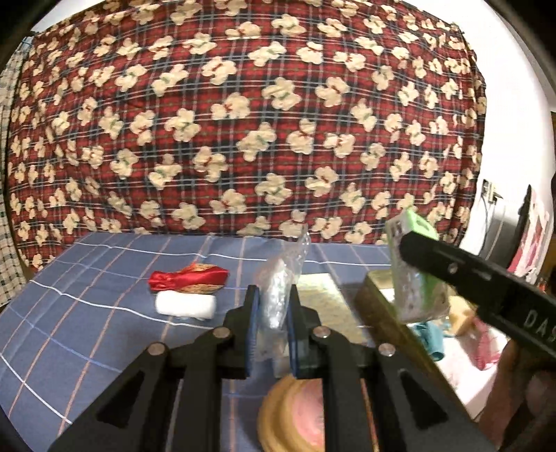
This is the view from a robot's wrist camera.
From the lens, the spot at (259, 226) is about four hundred ninety-three millimetres away.
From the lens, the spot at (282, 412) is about one hundred fourteen millimetres away.
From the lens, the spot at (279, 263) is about one hundred twenty-one millimetres away.
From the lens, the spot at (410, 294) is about ninety-seven millimetres away.
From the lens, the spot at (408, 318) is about ninety-five millimetres away.
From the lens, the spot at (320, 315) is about two hundred twelve millimetres away.
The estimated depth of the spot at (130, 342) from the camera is one hundred ninety-two millimetres.
